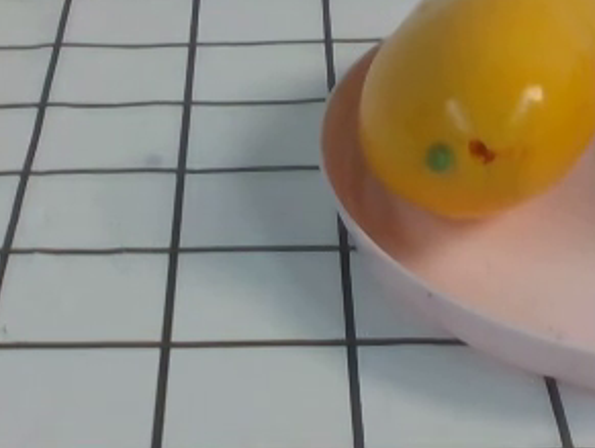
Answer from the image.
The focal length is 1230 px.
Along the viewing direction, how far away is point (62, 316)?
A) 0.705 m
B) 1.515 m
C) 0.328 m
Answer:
C)
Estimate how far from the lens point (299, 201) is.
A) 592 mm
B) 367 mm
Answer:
B)
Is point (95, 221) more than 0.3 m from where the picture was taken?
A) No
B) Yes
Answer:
B)
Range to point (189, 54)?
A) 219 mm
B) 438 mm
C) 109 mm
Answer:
B)
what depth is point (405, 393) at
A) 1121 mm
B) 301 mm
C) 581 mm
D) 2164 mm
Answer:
B)
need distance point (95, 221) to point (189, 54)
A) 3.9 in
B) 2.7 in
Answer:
A)
